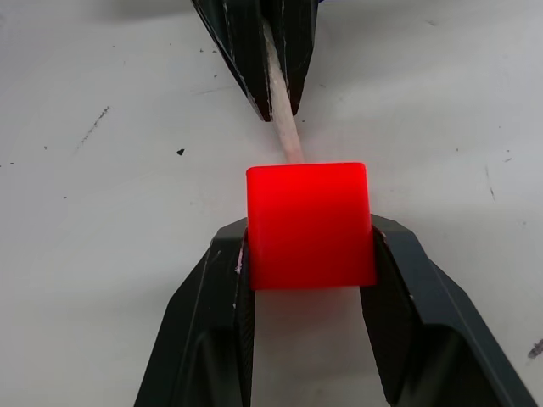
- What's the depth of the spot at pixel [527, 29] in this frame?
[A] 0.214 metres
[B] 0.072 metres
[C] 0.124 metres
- C
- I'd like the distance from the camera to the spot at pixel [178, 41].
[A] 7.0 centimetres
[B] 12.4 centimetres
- B
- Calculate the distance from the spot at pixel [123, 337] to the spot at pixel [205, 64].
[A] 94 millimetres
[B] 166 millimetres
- A
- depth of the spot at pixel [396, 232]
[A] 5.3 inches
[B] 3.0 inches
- B
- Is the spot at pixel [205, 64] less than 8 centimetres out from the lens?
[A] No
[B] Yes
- A
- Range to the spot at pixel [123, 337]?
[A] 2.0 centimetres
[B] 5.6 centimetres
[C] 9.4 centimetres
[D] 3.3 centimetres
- C
